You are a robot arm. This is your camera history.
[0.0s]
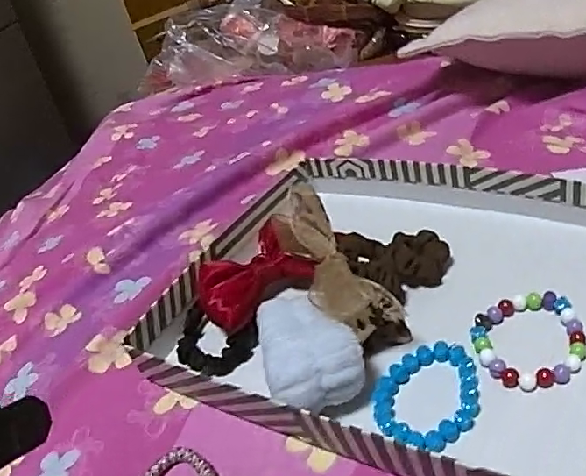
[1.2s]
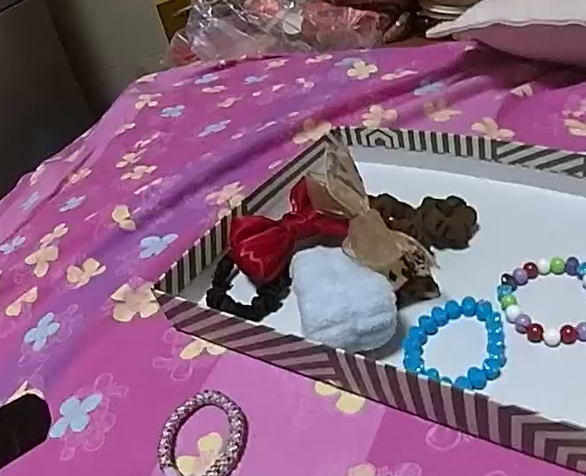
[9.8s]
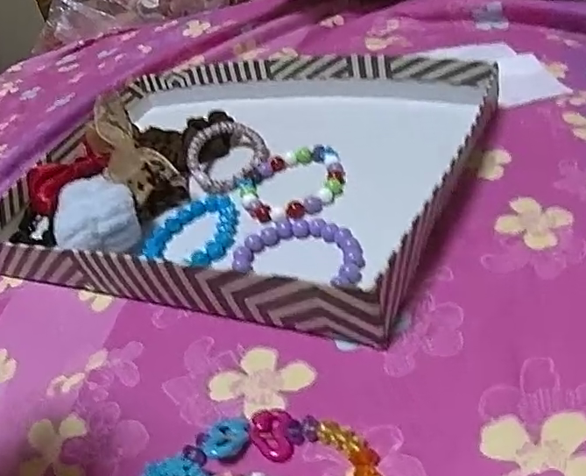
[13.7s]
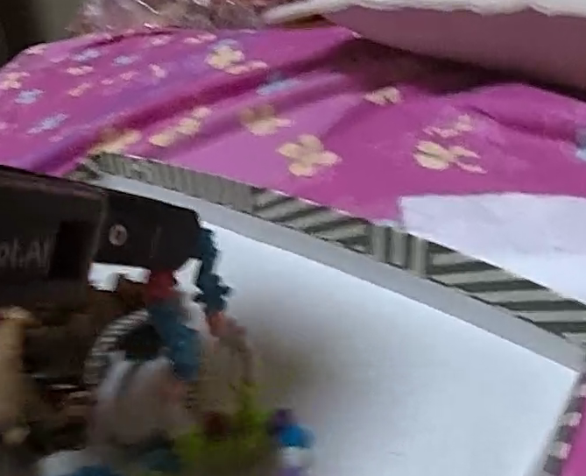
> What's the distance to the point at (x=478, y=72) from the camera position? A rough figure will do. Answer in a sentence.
The depth of the point at (x=478, y=72) is 45 cm.
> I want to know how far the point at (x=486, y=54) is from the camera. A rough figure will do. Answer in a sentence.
The distance between the lens and the point at (x=486, y=54) is 40 cm.
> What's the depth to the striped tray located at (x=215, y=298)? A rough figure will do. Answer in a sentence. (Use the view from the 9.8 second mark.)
The camera is separated from the striped tray located at (x=215, y=298) by 25 cm.
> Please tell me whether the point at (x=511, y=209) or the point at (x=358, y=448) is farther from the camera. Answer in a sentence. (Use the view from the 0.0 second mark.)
When the point at (x=511, y=209) and the point at (x=358, y=448) are compared by camera distance, the farther is the point at (x=511, y=209).
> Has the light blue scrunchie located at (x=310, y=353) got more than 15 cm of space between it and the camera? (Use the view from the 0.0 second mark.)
yes
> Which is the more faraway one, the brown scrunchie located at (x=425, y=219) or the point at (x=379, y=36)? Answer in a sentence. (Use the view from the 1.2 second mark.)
Of the brown scrunchie located at (x=425, y=219) and the point at (x=379, y=36), the more remote from the camera is the point at (x=379, y=36).
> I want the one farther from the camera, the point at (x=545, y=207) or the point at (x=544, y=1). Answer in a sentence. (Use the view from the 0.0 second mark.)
In terms of distance to the camera, between the point at (x=545, y=207) and the point at (x=544, y=1) the larger belongs to the point at (x=544, y=1).
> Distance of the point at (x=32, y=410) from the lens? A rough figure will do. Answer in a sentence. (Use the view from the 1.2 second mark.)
Relative to the camera, the point at (x=32, y=410) sits at a depth of 17 cm.
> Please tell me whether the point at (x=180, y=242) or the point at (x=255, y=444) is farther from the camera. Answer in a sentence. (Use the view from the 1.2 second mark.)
Seen from the camera, of the point at (x=180, y=242) and the point at (x=255, y=444) the further one is the point at (x=180, y=242).
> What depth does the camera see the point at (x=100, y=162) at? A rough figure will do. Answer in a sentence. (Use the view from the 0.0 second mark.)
The distance between the lens and the point at (x=100, y=162) is 78 cm.
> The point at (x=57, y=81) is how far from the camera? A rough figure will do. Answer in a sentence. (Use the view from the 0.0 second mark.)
The z-distance from the camera to the point at (x=57, y=81) is 172 cm.
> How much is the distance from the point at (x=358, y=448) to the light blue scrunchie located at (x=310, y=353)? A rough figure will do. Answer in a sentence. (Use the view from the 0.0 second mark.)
A string stretched from the point at (x=358, y=448) to the light blue scrunchie located at (x=310, y=353) would measure 5 cm.
